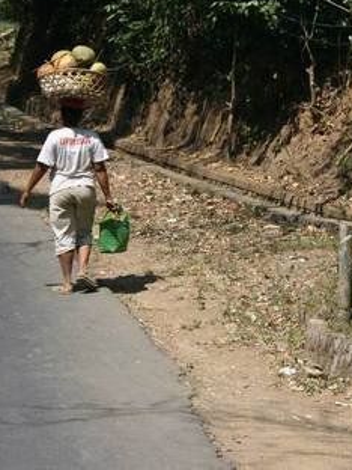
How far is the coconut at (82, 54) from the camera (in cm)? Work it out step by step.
Edge pixels: (71, 54), (95, 54)
True size ≈ 21.4 cm
Apparent size = 95 − 71 = 24 px
Focal length ≈ 1200 px
Depth = focal length × true size / apparent size = 1200 × 21.4 / 24 = 1070.0 cm
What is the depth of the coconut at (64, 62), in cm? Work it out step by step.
Edge pixels: (53, 62), (78, 62)
True size ≈ 20.8 cm
Apparent size = 78 − 53 = 25 px
Depth = focal length × true size / apparent size = 1200 × 20.8 / 25 = 998.4 cm
